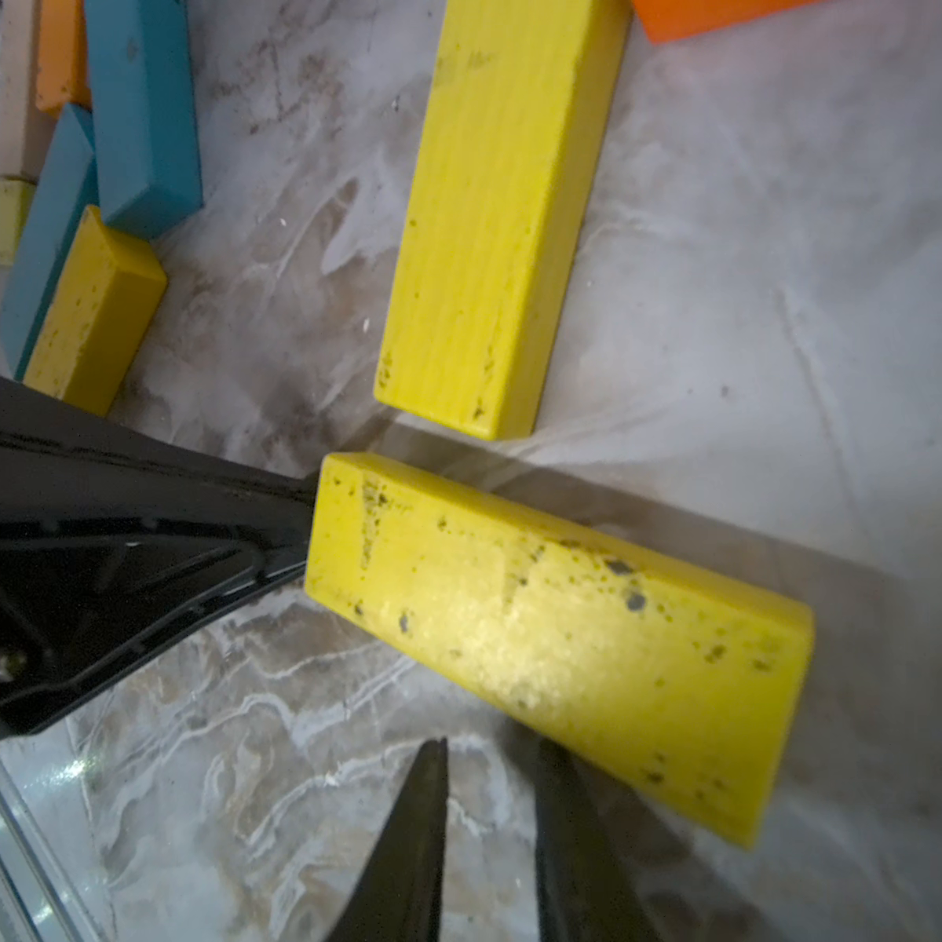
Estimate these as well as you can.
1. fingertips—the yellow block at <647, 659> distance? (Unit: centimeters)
I estimate 4.0 centimeters.
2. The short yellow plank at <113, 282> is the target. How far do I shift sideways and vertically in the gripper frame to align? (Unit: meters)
You'd move 0.113 meters left and 0.064 meters up.
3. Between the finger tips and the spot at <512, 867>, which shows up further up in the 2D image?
In the 2D image, the finger tips appear further up.
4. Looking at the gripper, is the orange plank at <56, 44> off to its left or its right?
The answer is left.
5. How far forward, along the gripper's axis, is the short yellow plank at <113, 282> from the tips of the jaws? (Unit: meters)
0.097 meters from the fingertips.
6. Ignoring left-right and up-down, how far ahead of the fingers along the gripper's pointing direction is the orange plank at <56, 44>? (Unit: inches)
5.7 inches forward.
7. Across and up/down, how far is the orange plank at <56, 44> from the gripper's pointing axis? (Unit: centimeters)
It's 14.3 centimeters left and 12.6 centimeters up.
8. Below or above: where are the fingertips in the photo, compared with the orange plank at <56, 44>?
The fingertips appear below the orange plank at <56, 44> in the photo.
